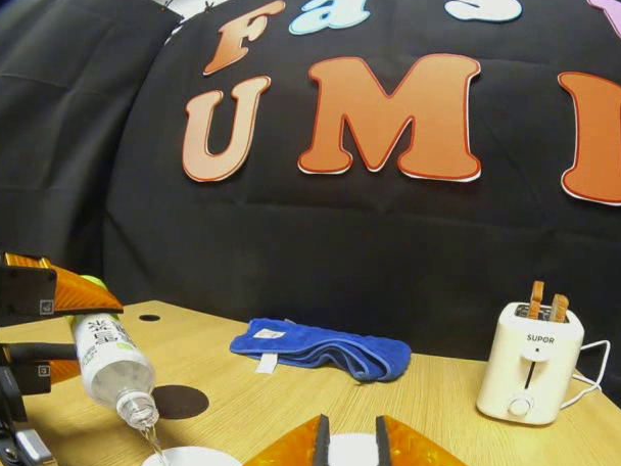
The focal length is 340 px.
Q: between pixel (189, 193) and pixel (564, 284) which is further from camera
A: pixel (189, 193)
Q: Kindly provide the distance between pixel (564, 284) and pixel (189, 193). Use cm. Round it. Leave out the unit.
A: 85
Q: Guess how far pixel (461, 79) is from the lens. Use cm. Round it. Leave out the unit.
A: 50
Q: Judging by depth only, is pixel (163, 200) nearer to the viewer than pixel (494, 181)?
A: no
Q: How far does the camera sit from pixel (601, 231) in cm? Round it. Leave out the unit.
A: 38
Q: From where this photo was taken, how far away is pixel (416, 80) in cm? Round it. Leave out the unit.
A: 54
